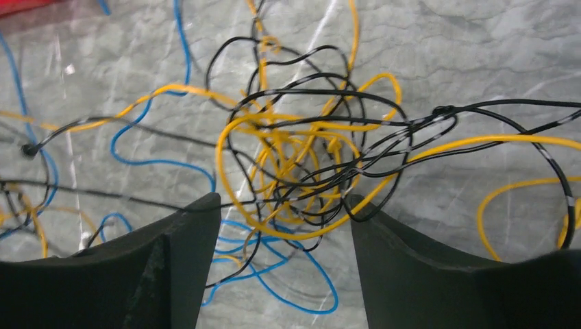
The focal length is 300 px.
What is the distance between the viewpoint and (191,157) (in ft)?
0.59

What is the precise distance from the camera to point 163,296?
84 millimetres

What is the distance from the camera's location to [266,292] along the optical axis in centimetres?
18.8

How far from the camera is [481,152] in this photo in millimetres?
132

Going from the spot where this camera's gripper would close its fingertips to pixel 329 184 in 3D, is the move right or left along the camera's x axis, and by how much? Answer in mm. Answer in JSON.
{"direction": "right", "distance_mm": 23}

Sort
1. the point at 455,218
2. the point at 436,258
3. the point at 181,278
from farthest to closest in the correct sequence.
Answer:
the point at 455,218 → the point at 181,278 → the point at 436,258

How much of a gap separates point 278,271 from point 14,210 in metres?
0.24

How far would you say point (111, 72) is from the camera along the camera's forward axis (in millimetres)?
184

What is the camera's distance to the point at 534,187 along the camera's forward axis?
12.9cm

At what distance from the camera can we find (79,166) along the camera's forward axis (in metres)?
0.21

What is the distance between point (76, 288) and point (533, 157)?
0.16 m

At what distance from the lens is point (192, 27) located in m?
0.16

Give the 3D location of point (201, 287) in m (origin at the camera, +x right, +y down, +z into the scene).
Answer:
(-0.037, 0.050, 0.118)

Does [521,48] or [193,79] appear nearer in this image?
[521,48]

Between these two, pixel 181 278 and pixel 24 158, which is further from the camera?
pixel 24 158

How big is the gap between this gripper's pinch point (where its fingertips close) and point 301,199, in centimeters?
1.1

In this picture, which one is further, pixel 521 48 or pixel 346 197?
pixel 346 197

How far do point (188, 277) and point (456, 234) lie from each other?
0.404 ft

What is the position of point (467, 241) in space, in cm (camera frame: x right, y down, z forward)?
(8.3, 3.8, 14.3)

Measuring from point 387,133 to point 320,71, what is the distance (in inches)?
1.74

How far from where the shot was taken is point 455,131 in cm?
13.3

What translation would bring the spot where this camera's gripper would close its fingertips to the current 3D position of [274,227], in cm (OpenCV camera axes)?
(-0.7, 1.9, 2.5)

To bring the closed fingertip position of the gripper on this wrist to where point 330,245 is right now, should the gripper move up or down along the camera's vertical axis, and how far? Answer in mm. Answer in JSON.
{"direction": "down", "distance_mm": 27}

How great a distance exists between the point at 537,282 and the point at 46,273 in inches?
2.73

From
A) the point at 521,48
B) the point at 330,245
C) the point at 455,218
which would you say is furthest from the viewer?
the point at 330,245

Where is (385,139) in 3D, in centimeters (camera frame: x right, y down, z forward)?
(4.2, -1.1, 14.0)

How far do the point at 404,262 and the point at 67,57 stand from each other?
0.760 feet
